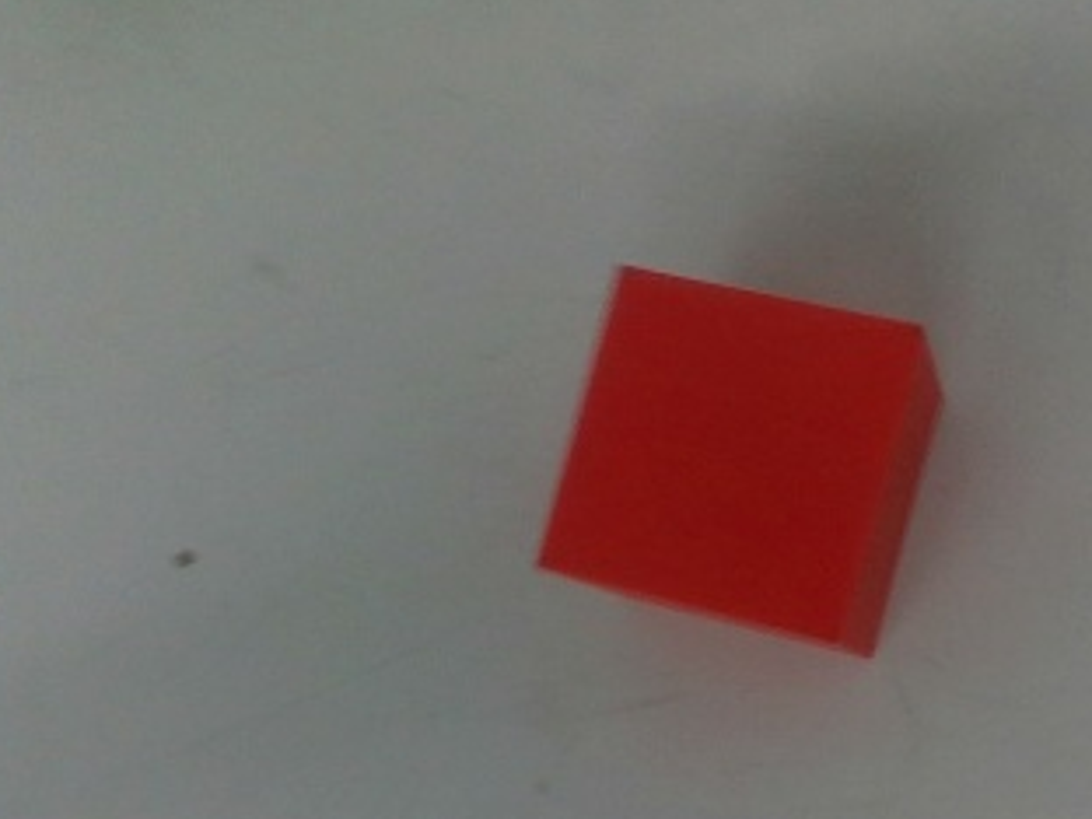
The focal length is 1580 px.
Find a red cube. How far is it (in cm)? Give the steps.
Pixel: (757, 393)
Opposite edges: (705, 610), (786, 302)
Span in pixels = √((786 - 705)² + (610 - 302)²) = 318 px
Real span ≈ 4.6 cm
Depth = focal length · real span / span in pixels = 1580 · 4.6 / 318 = 22.9 cm
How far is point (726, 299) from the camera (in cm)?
23.0
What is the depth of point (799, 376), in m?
0.23
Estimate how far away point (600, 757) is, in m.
0.28
